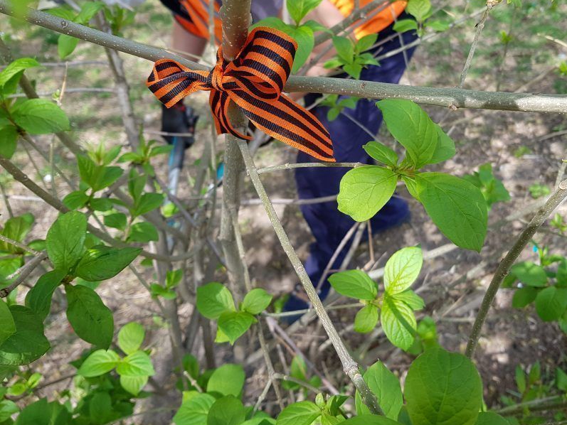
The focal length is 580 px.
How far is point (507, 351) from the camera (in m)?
1.163
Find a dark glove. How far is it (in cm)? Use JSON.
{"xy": [179, 123], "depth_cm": 142.7}
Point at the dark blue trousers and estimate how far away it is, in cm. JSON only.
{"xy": [350, 153], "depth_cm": 123.1}
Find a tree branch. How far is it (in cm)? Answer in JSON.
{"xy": [309, 286], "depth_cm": 49.3}
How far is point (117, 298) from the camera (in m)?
1.282
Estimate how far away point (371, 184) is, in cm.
48.3
